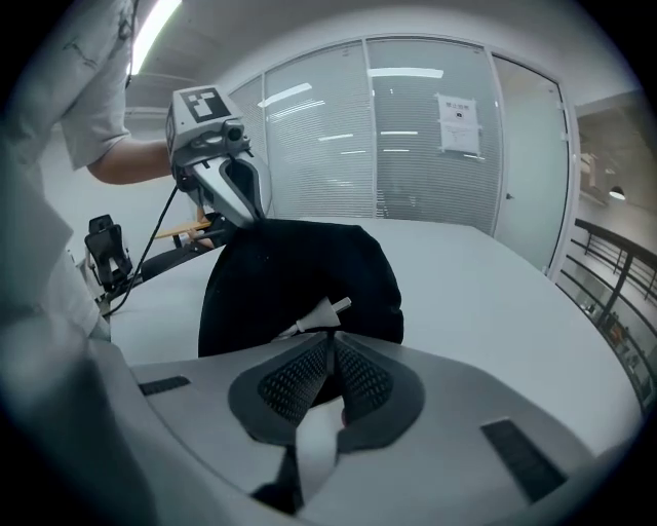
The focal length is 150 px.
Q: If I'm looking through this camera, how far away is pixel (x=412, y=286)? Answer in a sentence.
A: In this image, the depth of pixel (x=412, y=286) is roughly 9.5 inches.
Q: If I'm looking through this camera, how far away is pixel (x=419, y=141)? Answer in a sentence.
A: In this image, the depth of pixel (x=419, y=141) is roughly 33.4 inches.
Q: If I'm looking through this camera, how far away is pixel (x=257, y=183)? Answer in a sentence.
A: In this image, the depth of pixel (x=257, y=183) is roughly 6.6 inches.
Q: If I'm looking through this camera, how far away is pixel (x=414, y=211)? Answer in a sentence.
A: In this image, the depth of pixel (x=414, y=211) is roughly 41.9 inches.
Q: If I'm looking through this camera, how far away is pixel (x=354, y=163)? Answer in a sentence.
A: In this image, the depth of pixel (x=354, y=163) is roughly 42.5 inches.
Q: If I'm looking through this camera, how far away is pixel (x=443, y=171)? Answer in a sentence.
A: In this image, the depth of pixel (x=443, y=171) is roughly 34.2 inches.
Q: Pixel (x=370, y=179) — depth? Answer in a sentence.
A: The distance between the camera and pixel (x=370, y=179) comes out to 42.9 inches.
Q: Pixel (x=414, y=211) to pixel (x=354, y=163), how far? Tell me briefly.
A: Pixel (x=414, y=211) and pixel (x=354, y=163) sit about 22.7 inches from each other.
